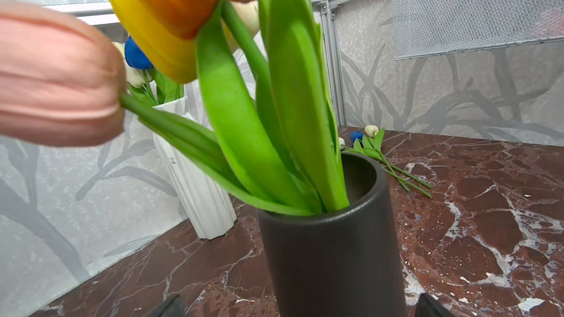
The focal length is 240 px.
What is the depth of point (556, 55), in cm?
48.0
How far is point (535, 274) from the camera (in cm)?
28.0
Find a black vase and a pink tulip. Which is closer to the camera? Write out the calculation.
Black vase: at (333, 259), depth ≈ 10.4 cm
Pink tulip: at (43, 67), depth ≈ 5.9 cm
Compare the depths: 5.9 < 10.4
Closer to the camera: pink tulip
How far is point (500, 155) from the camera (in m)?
0.50
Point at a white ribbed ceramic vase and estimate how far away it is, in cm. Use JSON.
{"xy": [206, 200], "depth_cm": 42.9}
